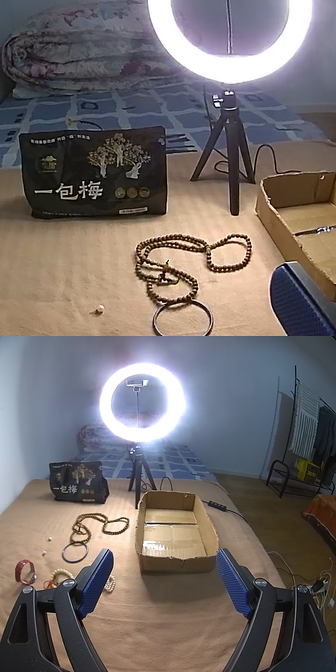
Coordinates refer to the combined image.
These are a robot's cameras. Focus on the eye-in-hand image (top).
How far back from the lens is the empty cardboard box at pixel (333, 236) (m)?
Approximately 0.488 meters

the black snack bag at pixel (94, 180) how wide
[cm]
Approximately 14.4 centimeters

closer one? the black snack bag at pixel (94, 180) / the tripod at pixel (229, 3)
The tripod

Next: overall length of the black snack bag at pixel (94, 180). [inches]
Approximately 9.3 inches

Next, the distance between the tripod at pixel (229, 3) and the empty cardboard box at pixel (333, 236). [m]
Approximately 0.398 meters

